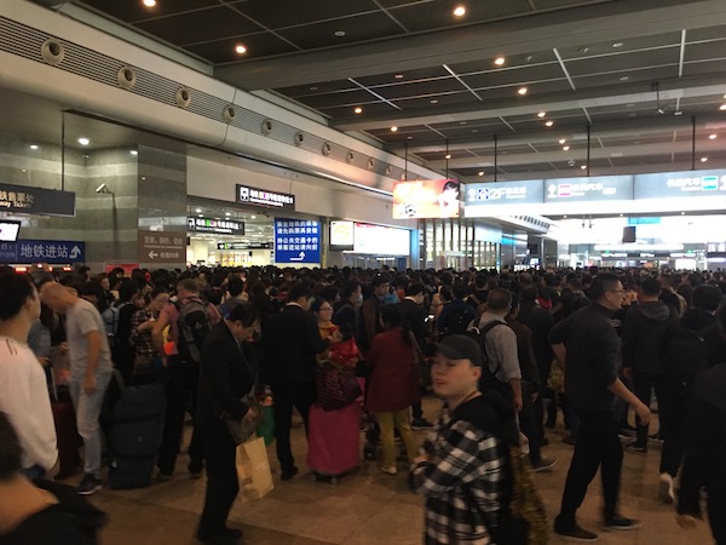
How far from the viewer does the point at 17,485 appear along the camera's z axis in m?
1.33

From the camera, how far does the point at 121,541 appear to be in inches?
153

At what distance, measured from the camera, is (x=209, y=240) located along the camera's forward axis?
30.5 m

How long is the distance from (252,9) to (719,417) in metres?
8.04

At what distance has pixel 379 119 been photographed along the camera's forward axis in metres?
14.3

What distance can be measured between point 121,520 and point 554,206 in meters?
12.9

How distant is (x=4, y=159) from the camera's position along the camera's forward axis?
10820mm

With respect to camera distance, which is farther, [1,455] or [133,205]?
[133,205]

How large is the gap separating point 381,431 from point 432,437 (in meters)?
3.00

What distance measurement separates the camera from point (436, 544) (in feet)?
7.49

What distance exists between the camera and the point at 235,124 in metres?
11.6

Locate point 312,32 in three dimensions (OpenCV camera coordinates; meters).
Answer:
(-0.80, -3.83, 9.22)

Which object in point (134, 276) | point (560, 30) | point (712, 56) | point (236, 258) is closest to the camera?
point (134, 276)

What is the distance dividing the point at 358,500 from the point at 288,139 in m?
10.0

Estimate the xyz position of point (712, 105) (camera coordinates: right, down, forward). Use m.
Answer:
(7.96, -3.79, 13.17)

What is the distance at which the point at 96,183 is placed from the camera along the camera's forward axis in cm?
1180

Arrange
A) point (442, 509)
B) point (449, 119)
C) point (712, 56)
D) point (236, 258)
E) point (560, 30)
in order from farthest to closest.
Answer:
1. point (236, 258)
2. point (449, 119)
3. point (712, 56)
4. point (560, 30)
5. point (442, 509)

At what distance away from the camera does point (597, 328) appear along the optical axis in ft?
12.6

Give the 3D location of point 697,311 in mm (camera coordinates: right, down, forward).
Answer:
(2704, 318, 4668)

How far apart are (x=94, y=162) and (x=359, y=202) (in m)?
10.3

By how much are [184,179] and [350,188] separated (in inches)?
256

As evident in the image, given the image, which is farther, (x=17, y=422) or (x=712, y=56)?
(x=712, y=56)

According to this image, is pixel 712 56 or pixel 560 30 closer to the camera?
pixel 560 30
